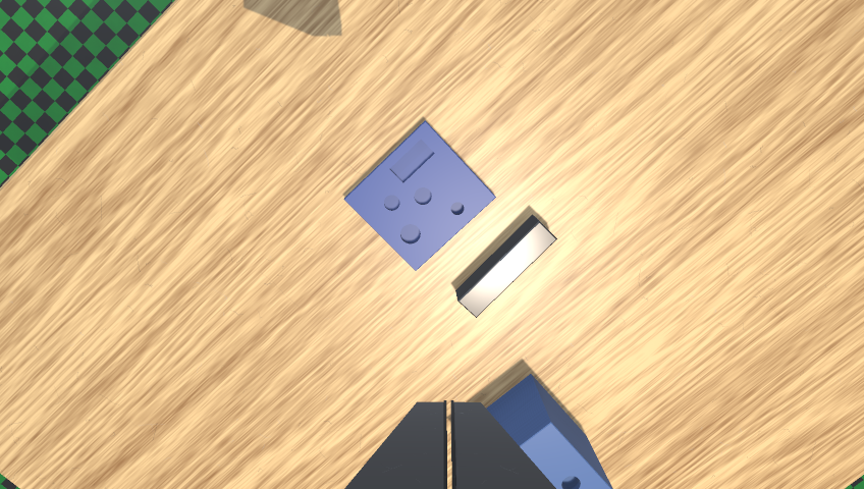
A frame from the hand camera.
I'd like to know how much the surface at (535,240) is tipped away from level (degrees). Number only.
0

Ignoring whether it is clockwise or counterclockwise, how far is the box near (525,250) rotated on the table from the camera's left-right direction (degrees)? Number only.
46

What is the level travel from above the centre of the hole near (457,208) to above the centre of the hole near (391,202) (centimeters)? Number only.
4

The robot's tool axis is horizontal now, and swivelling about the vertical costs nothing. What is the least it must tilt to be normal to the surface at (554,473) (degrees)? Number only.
90

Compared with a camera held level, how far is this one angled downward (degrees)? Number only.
76

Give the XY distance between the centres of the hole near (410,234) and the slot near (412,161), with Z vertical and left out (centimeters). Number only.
5

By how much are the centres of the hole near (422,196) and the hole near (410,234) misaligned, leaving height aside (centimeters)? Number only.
3

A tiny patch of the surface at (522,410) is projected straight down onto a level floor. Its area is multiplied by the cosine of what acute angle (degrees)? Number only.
90

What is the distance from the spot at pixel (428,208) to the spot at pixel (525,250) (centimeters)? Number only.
7

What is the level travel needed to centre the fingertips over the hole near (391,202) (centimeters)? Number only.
2

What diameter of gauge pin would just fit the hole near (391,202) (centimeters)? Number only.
1

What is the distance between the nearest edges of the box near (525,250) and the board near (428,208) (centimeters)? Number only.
3

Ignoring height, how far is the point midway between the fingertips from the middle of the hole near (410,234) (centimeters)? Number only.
3

